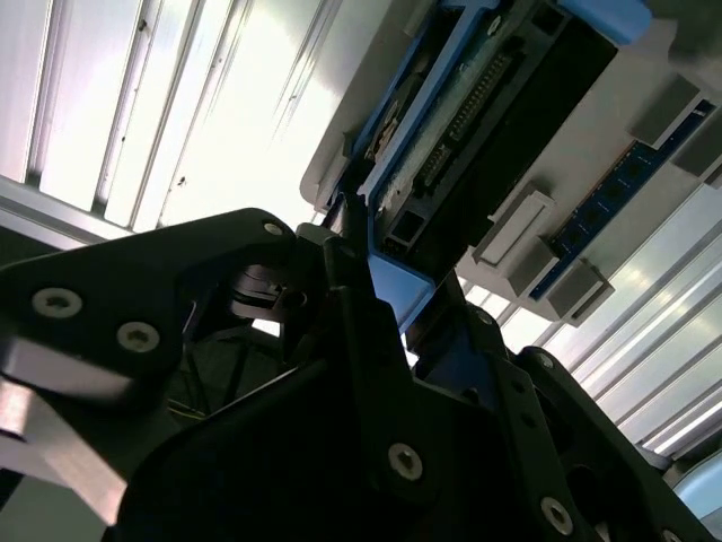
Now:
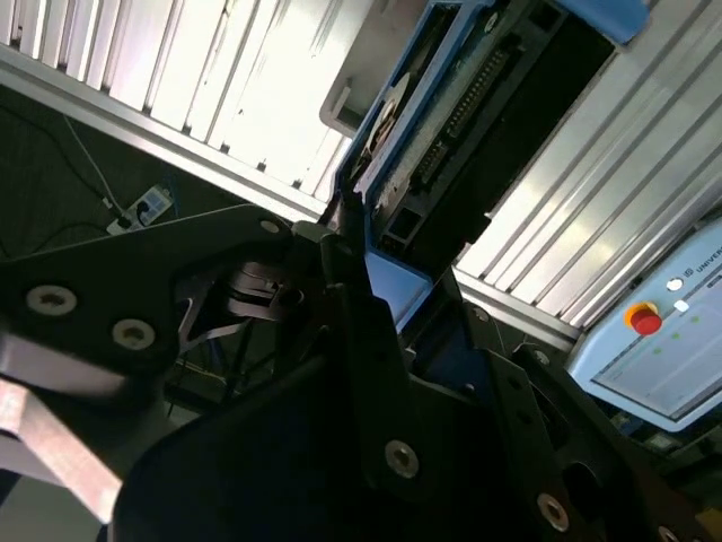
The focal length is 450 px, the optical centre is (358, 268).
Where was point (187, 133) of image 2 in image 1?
[101, 215]
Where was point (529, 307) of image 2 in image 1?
hidden
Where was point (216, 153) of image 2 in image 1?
hidden
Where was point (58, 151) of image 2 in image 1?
hidden
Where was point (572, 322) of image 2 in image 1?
[657, 447]
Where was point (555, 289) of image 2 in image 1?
[639, 410]
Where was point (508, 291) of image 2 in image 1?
hidden
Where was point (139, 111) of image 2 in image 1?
[22, 183]
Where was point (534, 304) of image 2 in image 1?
hidden
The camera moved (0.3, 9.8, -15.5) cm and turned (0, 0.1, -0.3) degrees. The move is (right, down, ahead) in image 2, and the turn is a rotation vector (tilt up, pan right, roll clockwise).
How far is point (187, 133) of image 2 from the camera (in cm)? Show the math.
Same point in image 1: (101, 215)
Lens distortion: small
Corrected for the turn = (101, 215) rotated by (0, -0.1, 0.3) degrees = (100, 214)
Disparity in x = 100 − 187 = -87 px
Pixels from centre = 100 − 358 = -258 px
Depth = (focal length × move right − pixels from centre × move ahead) ÷ disparity = (450 × 0.3 − (-258) × (-15.5)) ÷ (-87) = (135 − 3999) ÷ (-87) = -3864 ÷ (-87) = 44.4 cm
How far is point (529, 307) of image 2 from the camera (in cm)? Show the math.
Same point in image 1: hidden, so can't triangulate
Depth ≈ 55.0 cm
